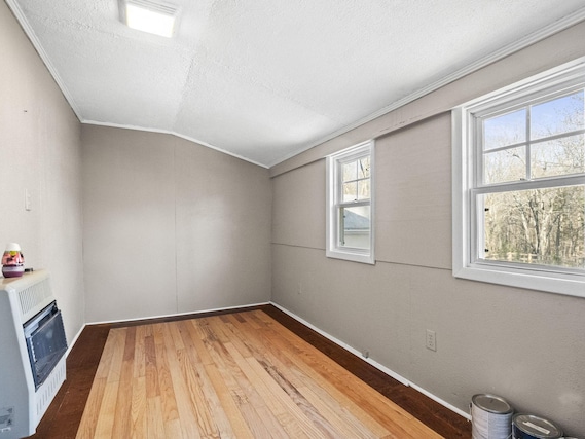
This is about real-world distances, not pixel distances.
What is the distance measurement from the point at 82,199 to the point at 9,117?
7.49 feet

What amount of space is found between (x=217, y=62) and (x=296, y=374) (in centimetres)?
253

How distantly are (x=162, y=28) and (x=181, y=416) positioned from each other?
98.3 inches

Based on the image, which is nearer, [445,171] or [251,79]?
[445,171]

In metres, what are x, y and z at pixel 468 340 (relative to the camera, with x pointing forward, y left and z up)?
(1.97, -1.10, -0.76)

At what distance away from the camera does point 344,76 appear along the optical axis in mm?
2310

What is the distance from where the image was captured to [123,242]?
4213 millimetres

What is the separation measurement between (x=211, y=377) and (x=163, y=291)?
2097mm

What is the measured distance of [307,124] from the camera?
3301 millimetres

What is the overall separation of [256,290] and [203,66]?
10.9 ft

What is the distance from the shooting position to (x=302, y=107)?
294 cm

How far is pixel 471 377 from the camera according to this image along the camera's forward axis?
1.94m

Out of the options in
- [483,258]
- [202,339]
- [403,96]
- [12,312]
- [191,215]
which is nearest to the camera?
[12,312]

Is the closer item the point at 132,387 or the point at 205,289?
the point at 132,387

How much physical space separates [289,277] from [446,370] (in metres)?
2.61

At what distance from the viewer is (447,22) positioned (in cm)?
163

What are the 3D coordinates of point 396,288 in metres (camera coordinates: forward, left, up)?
(2.55, -0.84, -0.55)

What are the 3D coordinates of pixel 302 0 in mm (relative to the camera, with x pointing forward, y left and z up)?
(1672, -56, 1139)

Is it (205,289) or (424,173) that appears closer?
(424,173)

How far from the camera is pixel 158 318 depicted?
432cm

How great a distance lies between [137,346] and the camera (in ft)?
10.9

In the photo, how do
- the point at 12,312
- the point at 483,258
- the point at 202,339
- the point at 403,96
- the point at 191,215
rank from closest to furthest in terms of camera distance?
the point at 12,312 → the point at 483,258 → the point at 403,96 → the point at 202,339 → the point at 191,215

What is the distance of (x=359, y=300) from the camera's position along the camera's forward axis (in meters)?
3.00
